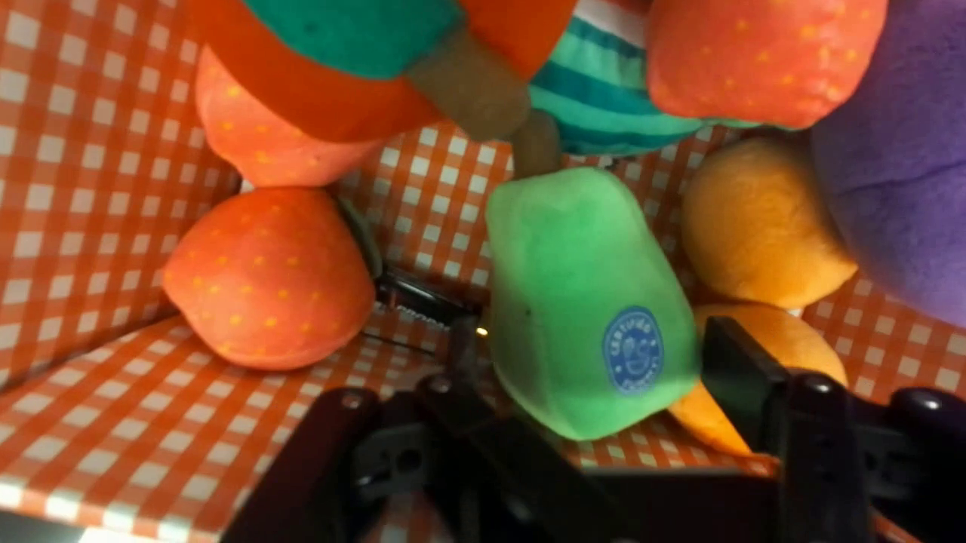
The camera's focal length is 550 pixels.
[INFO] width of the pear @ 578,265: 5.2 cm.
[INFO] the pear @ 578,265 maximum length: 7.6 cm.
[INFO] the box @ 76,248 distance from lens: 12.9 cm.
